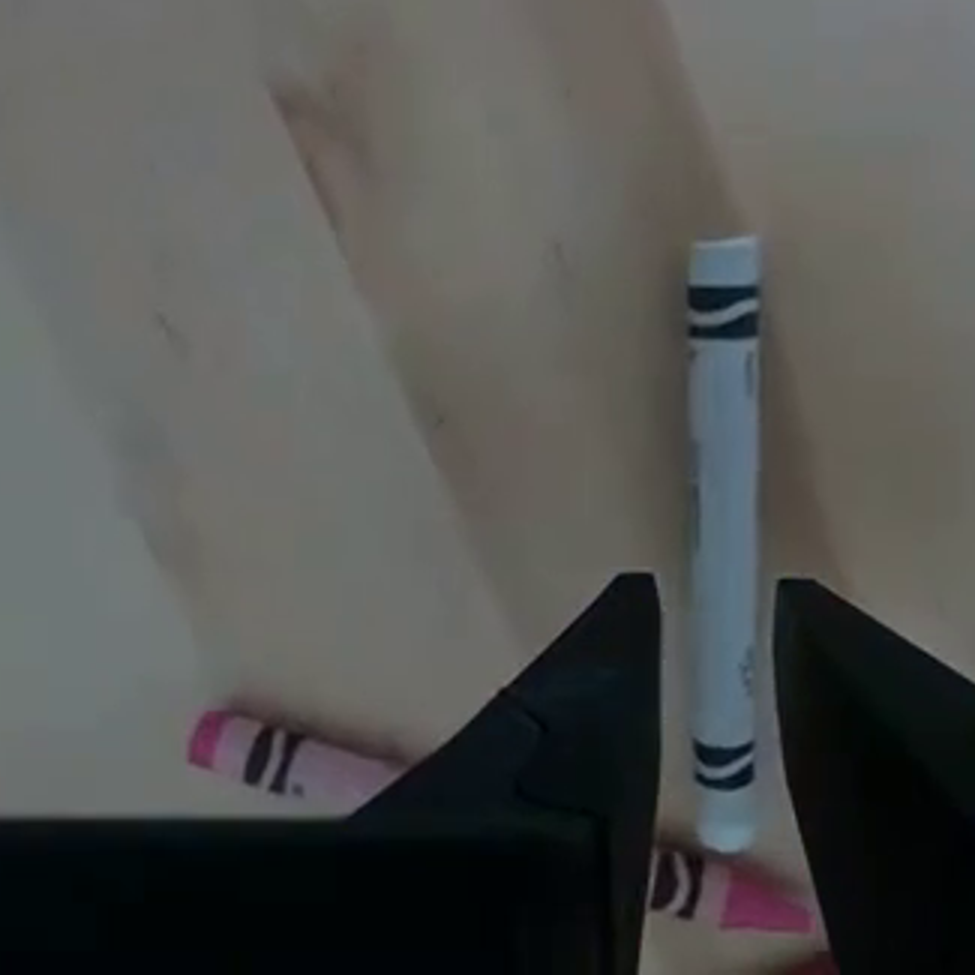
**Question:** If the robot must leave behind whichever item appears nearer the top of the photo, which of the white crayon at (718, 526) or the pink crayon at (295, 769) does it take?
**Answer:** the pink crayon

**Question:** Counting items across the picture from one side, which side, left or right, should you count from for the pink crayon at (295, 769) to be counted after the white crayon at (718, 526)?
**Answer:** right

**Question:** Suppose someone exchanges the positions of the white crayon at (718, 526) and the pink crayon at (295, 769); where would the pink crayon at (295, 769) sit relative to the white crayon at (718, 526) in the photo, left or right?
**Answer:** right

